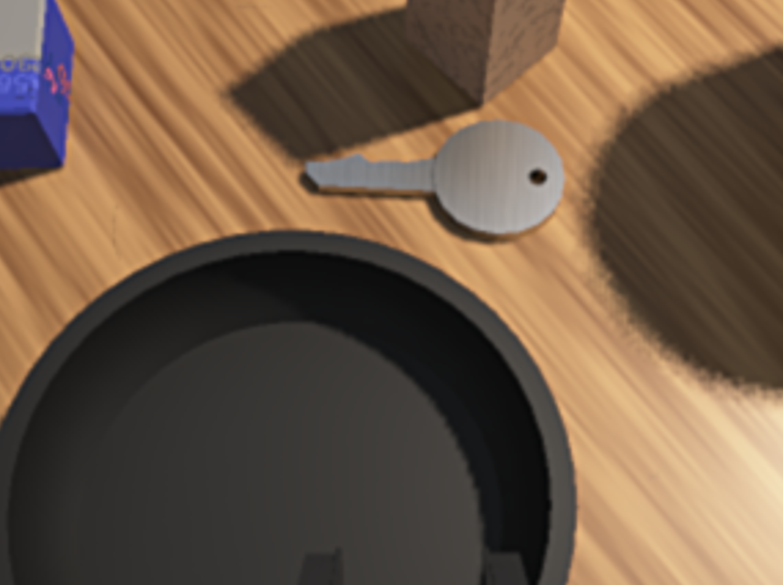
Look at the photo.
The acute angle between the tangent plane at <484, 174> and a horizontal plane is 0 degrees.
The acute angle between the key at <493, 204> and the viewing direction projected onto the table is 76 degrees.
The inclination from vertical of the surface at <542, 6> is 0 degrees.
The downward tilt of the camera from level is 64 degrees.
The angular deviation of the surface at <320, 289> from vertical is 26 degrees.
